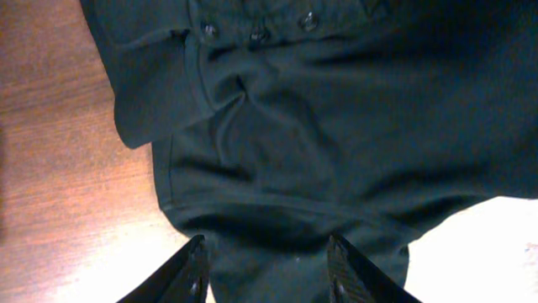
Along the viewing direction, how far away is the black fabric at <348, 130>, in millimeters? Return JSON.
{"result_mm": 205}

If the gripper were to line up with the black fabric at <348, 130>, would it shift left or right? Return JSON.
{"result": "right"}

